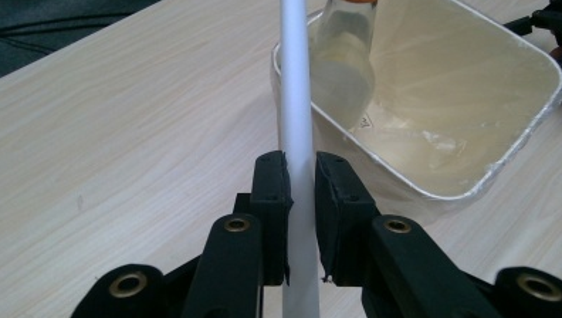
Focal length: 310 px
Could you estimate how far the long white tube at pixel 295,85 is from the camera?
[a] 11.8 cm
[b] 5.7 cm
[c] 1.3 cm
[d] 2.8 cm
a
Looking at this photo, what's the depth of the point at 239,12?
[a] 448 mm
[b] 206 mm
a
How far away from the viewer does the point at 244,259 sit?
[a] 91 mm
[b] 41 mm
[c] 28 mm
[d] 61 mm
d
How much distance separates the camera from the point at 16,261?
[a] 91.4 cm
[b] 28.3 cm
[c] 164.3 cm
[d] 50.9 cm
b
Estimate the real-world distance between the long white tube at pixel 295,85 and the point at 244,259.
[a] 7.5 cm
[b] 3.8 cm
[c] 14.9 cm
a
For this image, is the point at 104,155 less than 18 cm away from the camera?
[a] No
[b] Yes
a
